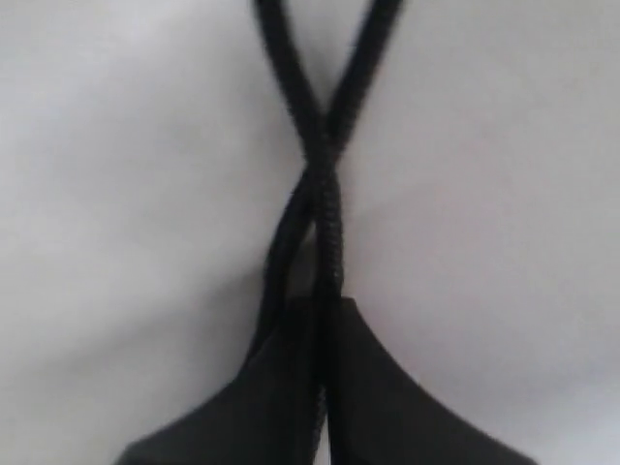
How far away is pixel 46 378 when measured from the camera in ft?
0.407

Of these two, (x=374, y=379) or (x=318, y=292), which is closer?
(x=374, y=379)

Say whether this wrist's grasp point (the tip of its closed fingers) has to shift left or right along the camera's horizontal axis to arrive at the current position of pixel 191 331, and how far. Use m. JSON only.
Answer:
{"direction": "left", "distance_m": 0.032}

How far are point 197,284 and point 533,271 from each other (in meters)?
0.086

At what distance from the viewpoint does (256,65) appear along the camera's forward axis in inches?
4.06

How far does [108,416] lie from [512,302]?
112 millimetres

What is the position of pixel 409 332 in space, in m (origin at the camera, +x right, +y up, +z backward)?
(0.027, -0.032, -0.127)

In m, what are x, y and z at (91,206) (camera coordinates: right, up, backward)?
(-0.050, 0.001, -0.110)

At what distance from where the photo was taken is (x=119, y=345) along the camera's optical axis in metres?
0.122

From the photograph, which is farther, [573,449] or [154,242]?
[573,449]

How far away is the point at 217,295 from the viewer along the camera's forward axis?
120mm

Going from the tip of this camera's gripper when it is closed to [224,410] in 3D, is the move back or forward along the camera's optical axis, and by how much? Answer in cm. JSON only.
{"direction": "back", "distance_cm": 5.2}

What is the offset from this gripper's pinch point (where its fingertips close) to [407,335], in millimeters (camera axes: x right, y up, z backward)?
(25, 1, -7)

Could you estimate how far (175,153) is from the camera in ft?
0.353

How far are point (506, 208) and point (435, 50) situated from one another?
4.2 centimetres

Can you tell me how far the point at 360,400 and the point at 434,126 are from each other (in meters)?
0.065

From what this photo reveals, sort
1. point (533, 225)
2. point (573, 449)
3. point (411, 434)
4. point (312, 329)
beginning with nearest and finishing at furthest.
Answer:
point (411, 434) → point (312, 329) → point (533, 225) → point (573, 449)

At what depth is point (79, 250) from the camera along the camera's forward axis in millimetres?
114

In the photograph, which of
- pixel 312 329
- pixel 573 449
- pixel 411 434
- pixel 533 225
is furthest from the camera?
pixel 573 449

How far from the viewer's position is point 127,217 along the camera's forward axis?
0.112 m

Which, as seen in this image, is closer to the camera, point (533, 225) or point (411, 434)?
point (411, 434)

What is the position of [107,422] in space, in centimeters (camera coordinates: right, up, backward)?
(-5.4, -5.7, -13.0)

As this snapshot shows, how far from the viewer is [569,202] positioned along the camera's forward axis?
0.391ft

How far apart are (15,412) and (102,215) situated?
6.2cm

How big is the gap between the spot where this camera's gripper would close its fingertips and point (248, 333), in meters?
0.018

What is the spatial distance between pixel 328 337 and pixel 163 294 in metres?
0.045

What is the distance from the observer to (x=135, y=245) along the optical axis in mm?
114
